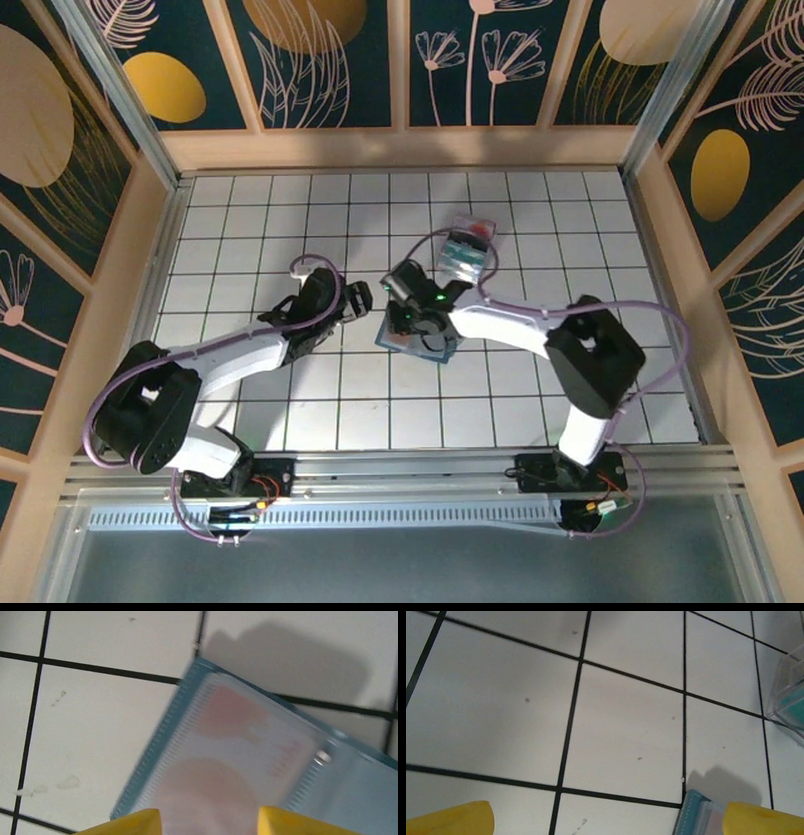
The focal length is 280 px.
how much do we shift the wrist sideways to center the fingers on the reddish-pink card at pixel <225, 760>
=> 0.9 cm right
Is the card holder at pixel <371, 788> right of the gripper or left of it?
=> right
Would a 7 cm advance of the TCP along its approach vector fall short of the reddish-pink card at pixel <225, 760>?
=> no
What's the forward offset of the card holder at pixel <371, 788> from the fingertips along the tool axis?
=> roughly 3.4 cm
